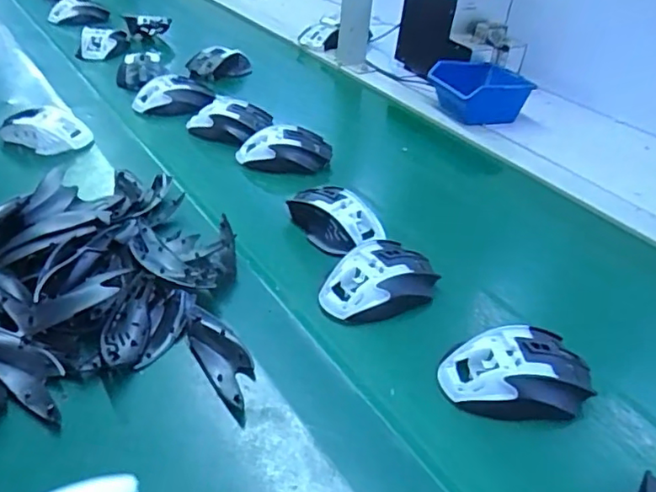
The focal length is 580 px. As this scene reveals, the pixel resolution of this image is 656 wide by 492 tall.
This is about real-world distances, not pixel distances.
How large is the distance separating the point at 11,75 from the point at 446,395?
2.952ft

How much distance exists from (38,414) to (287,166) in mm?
402

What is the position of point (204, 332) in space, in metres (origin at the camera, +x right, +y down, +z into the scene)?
(-0.099, 0.069, 0.459)

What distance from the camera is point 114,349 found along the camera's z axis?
1.434 feet

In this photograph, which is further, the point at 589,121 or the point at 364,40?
the point at 364,40

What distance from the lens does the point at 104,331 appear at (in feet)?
1.482

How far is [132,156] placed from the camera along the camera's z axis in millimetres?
712

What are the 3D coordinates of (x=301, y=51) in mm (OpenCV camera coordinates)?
(-51, -379, 1124)

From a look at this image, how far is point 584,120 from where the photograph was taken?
947 mm

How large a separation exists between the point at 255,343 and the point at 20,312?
0.185m

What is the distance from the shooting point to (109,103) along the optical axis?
87.8 centimetres

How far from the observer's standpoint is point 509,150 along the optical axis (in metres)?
0.804

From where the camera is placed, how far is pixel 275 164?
27.61 inches

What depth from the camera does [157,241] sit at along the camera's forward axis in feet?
1.747

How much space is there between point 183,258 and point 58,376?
0.499 ft

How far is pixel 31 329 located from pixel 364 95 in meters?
0.688

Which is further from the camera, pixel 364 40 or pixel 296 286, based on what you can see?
pixel 364 40

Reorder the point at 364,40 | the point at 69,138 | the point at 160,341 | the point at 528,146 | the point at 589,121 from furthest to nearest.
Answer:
the point at 364,40
the point at 589,121
the point at 528,146
the point at 69,138
the point at 160,341

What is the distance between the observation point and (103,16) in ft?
3.832

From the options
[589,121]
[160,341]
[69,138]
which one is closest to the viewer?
[160,341]

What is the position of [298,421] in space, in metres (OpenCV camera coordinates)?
(-0.021, 0.125, 0.409)

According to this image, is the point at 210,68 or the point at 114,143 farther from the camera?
the point at 210,68

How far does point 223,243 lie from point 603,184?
1.639ft
